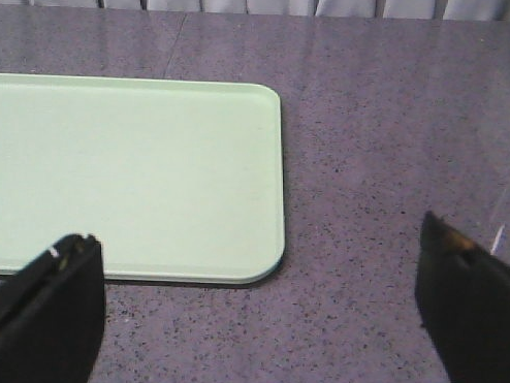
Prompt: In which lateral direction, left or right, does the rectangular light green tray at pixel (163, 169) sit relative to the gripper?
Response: left

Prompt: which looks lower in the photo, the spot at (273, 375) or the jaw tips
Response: the spot at (273, 375)

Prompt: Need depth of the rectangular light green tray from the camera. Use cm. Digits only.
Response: 45.1

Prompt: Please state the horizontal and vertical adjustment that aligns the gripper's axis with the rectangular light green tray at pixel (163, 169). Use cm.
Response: left by 7.9 / down by 12.3

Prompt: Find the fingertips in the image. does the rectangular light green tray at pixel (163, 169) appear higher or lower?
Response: higher

